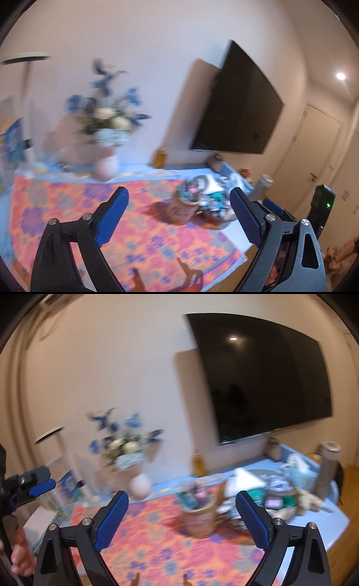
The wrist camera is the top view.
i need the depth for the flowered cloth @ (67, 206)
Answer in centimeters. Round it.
about 30 cm
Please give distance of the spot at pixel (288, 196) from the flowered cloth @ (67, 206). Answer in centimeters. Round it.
about 304 cm
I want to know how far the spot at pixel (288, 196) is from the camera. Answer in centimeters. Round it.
about 191 cm
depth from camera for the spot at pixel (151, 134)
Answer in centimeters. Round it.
about 61 cm
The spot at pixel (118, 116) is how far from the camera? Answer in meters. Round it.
about 0.41 m
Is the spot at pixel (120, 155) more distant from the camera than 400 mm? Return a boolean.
true
